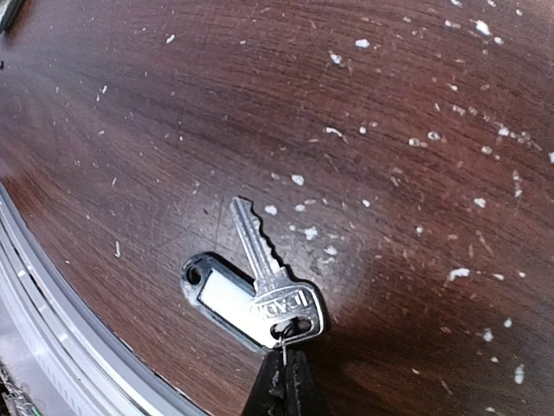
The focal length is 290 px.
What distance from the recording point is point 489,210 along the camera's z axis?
69 millimetres

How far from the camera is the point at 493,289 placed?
6.9 centimetres

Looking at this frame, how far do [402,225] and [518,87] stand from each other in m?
0.056

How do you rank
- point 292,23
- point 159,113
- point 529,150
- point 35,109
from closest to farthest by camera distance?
point 529,150, point 292,23, point 159,113, point 35,109

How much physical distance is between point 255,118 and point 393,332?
0.270ft

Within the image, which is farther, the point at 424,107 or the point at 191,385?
the point at 191,385

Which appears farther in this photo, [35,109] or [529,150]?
[35,109]

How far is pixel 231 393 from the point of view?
4.22 inches

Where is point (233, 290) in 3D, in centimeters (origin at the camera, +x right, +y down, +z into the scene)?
(-1.7, 3.0, 10.1)

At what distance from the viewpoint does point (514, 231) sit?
66 mm

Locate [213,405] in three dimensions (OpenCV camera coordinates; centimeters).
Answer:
(-3.1, 9.2, 11.2)

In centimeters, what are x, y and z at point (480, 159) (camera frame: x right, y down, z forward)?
(5.6, -1.3, 6.9)

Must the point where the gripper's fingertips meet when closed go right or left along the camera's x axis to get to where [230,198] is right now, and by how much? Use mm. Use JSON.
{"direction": "left", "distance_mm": 19}

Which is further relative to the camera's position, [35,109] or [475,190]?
[35,109]

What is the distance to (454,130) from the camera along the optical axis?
0.236 ft

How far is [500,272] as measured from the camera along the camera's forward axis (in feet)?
0.223

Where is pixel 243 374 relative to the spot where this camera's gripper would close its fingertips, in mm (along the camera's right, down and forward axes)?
(-17, 13, 12)

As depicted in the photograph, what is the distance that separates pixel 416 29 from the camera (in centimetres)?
7.3

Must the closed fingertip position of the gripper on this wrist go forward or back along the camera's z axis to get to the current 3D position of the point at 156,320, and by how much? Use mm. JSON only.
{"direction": "forward", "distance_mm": 29}

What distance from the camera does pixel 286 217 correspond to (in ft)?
0.306

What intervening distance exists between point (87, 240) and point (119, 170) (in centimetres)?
5.1

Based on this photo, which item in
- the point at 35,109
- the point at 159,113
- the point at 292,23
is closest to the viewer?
the point at 292,23

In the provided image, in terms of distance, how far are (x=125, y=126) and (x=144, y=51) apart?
37 mm

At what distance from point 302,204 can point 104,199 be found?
104mm

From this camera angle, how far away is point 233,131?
0.099 m

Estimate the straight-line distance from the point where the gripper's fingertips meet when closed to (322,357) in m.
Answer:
0.013

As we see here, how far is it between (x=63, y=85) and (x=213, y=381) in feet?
0.655
